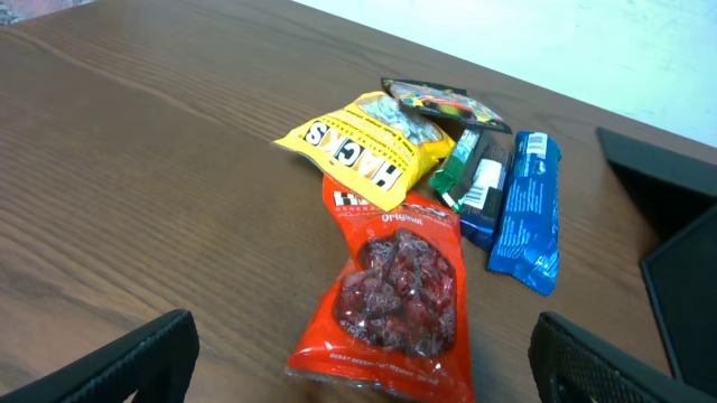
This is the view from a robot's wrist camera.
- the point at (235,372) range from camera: 20.5 centimeters
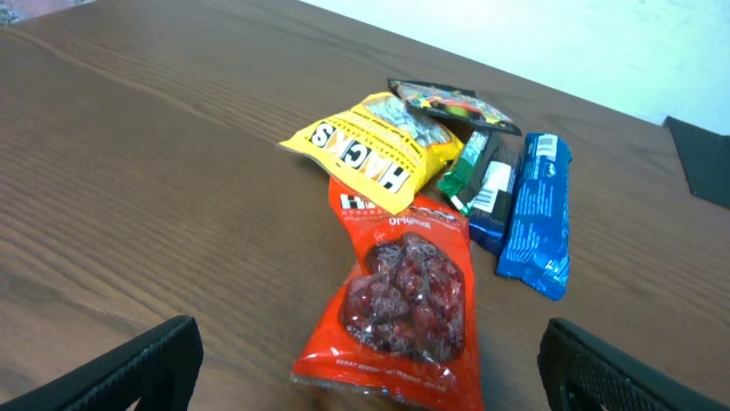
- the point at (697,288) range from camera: 31.9 centimeters
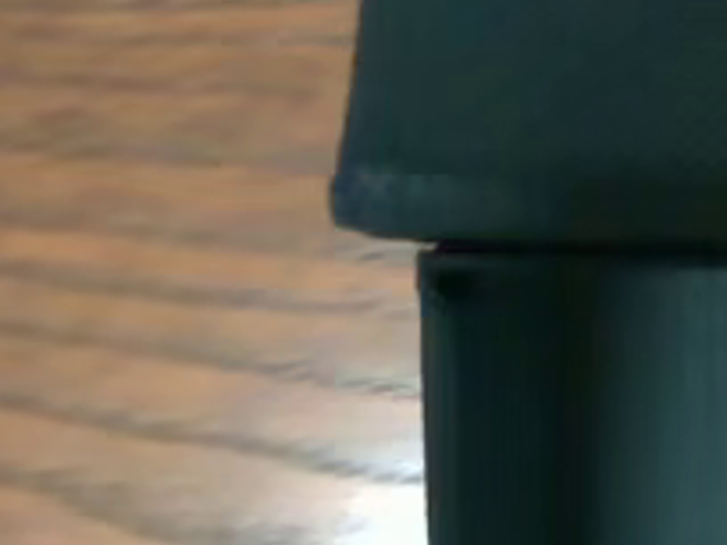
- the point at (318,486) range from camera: 19.0 centimeters
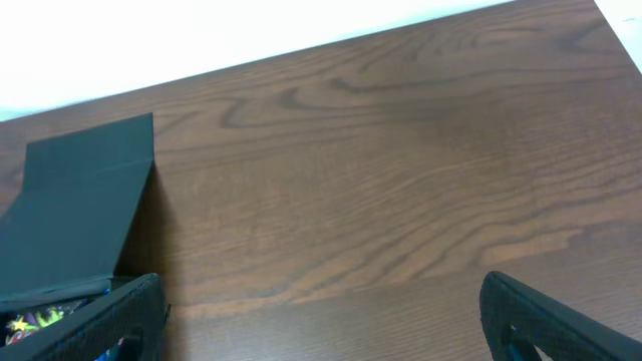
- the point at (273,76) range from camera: 47.8 centimeters
